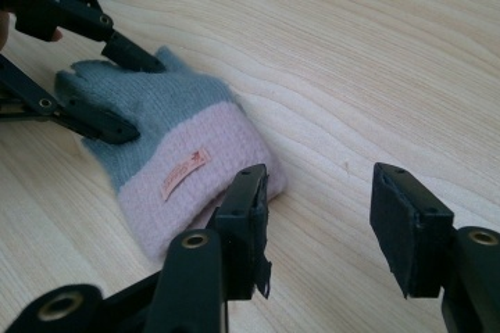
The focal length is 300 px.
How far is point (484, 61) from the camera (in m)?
0.205
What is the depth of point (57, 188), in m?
0.201
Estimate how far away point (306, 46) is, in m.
0.229
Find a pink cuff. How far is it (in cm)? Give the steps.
Pixel: (188, 185)
Edges: (124, 216), (262, 140)
Size in pixels = √((262 − 124)² + (216 − 140)²) = 158 px
True size ≈ 9.3 cm
Depth = focal length × true size ÷ size in pixels = 300 × 9.3 ÷ 158 = 17.7 cm
